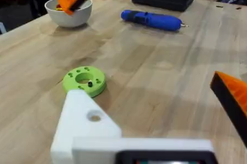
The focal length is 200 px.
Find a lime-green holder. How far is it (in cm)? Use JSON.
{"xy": [84, 80], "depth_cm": 43.9}
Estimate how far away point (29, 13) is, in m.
3.10
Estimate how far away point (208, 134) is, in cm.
33.3
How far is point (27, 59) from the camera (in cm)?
51.6
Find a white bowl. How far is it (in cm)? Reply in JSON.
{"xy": [71, 20], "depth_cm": 61.3}
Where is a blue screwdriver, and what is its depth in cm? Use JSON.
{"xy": [151, 19], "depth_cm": 64.0}
